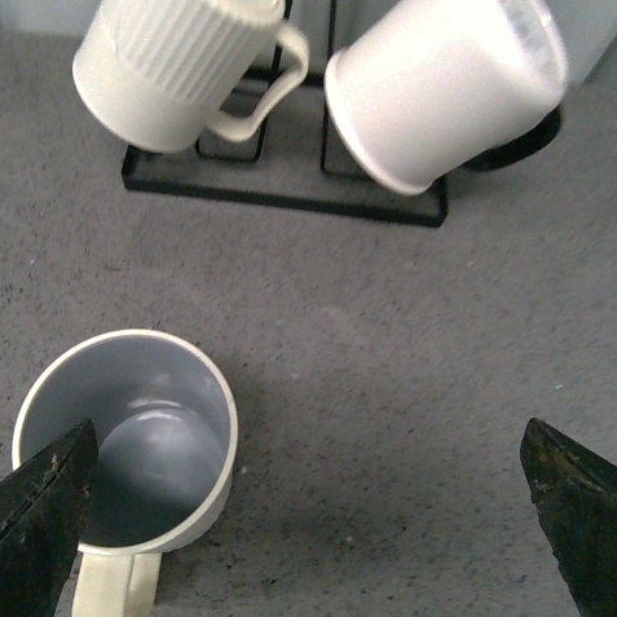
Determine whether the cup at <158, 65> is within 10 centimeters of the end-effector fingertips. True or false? False
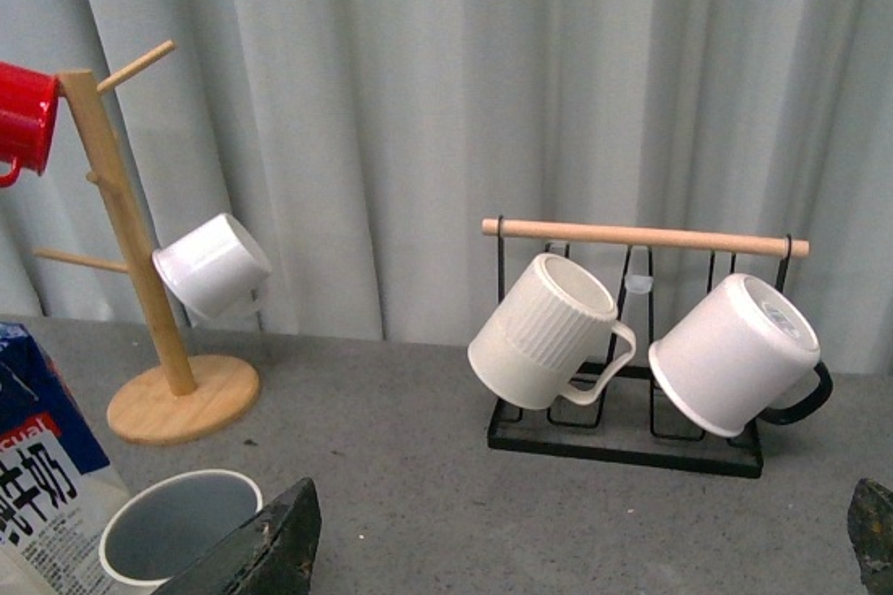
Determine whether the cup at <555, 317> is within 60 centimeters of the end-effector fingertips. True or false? True
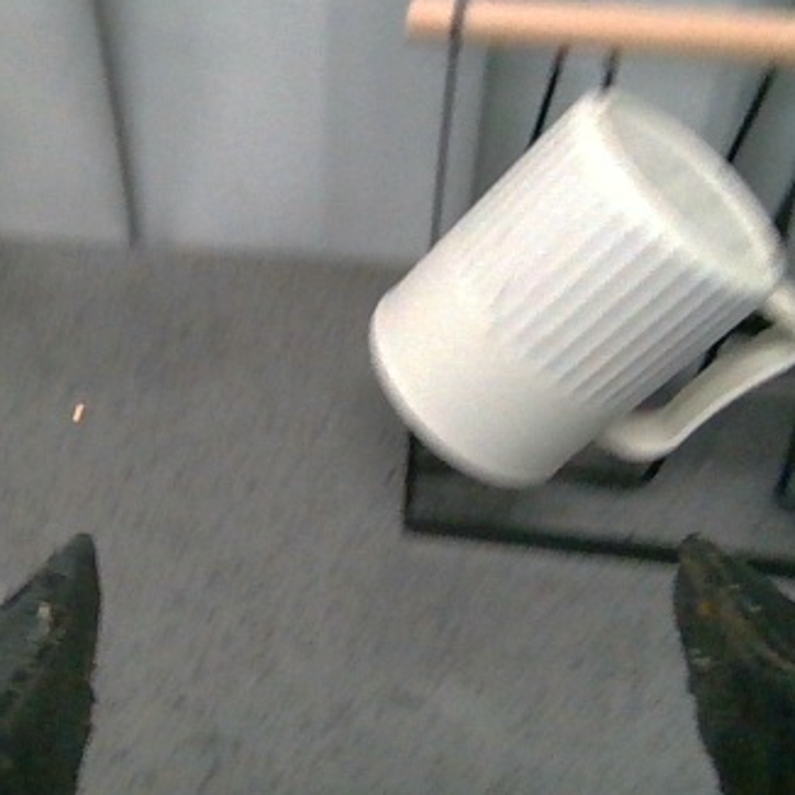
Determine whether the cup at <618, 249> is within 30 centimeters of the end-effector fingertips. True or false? True
